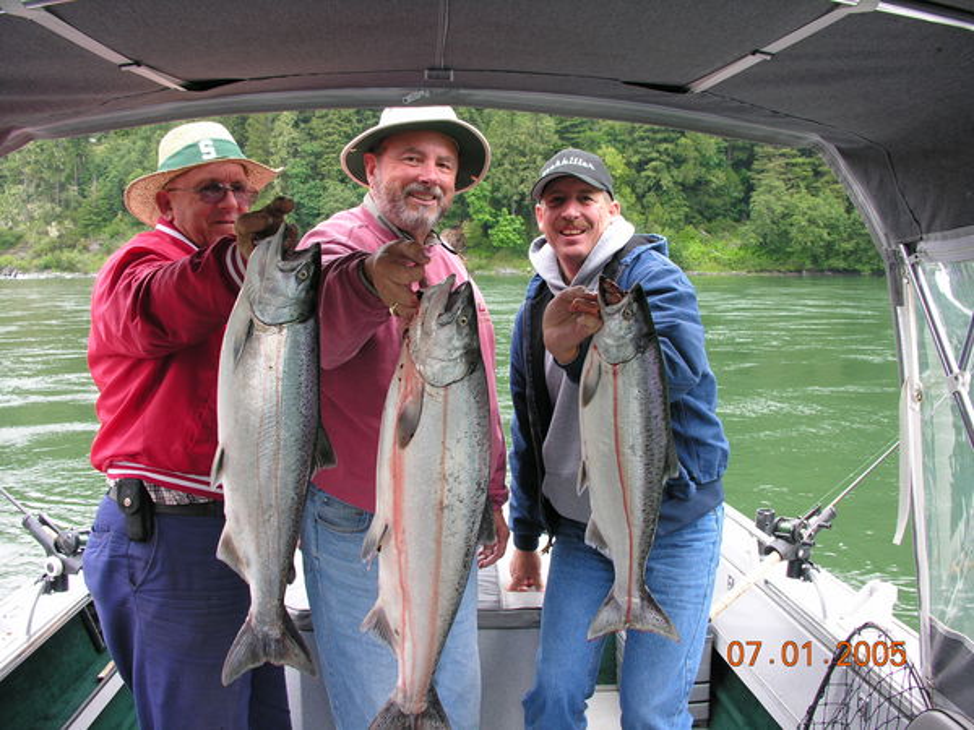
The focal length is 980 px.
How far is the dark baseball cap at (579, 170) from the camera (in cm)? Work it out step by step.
Opposite edges: (531, 190), (613, 185)
True span ≈ 17.8 cm
Span in pixels = √((613 - 531)² + (190 - 185)²) = 82 px
Depth = focal length · true span / span in pixels = 980 · 17.8 / 82 = 212.7 cm
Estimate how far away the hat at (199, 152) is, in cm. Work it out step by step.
Opposite edges: (133, 216), (280, 168)
True span ≈ 33.0 cm
Span in pixels = √((280 - 133)² + (216 - 168)²) = 155 px
Depth = focal length · true span / span in pixels = 980 · 33.0 / 155 = 208.6 cm
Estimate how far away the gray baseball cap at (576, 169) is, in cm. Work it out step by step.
Opposite edges: (531, 190), (613, 186)
True span ≈ 17.9 cm
Span in pixels = √((613 - 531)² + (190 - 186)²) = 82 px
Depth = focal length · true span / span in pixels = 980 · 17.9 / 82 = 213.9 cm
